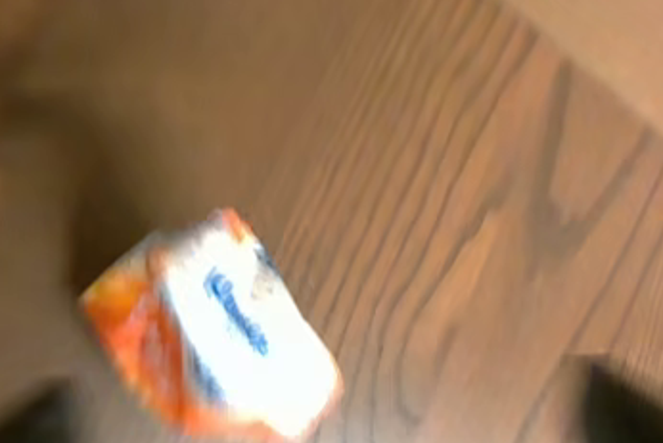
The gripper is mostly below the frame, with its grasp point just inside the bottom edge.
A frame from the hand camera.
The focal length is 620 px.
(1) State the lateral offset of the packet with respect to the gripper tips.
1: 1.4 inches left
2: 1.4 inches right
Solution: 1
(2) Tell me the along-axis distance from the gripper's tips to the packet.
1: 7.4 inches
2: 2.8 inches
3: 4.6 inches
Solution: 2
